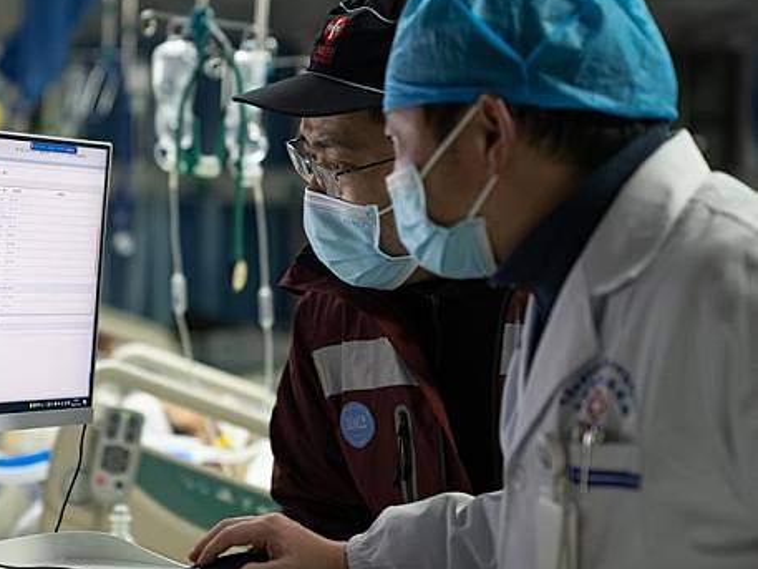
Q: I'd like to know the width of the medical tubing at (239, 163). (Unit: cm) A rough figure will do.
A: Around 1 cm across.
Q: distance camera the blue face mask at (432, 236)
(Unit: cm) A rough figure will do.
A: It's about 205 cm away.
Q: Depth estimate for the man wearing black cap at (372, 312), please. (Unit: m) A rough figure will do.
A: Roughly 2.44 m from the viewpoint.
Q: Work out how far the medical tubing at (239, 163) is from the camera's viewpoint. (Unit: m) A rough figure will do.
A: The depth is 3.29 m.
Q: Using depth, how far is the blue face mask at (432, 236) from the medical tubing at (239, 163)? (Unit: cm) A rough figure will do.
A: They're about 126 cm apart.
